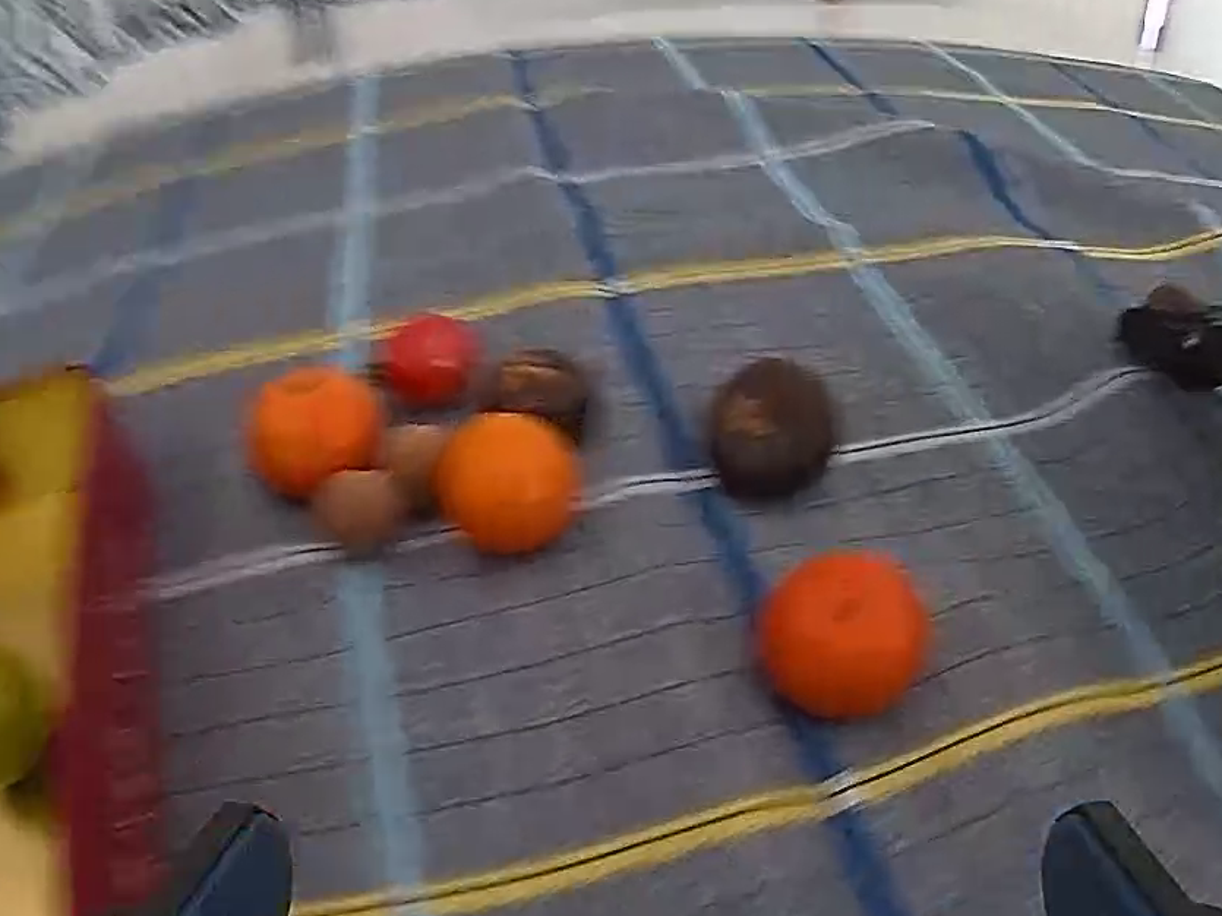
If the orange near [840, 629] were picked up and set down at the red fruit near [435, 351], it would have traveled across the image to the left.
Considering only the image's vertical axis, the way the red fruit near [435, 351] lies from the orange near [840, 629] is up.
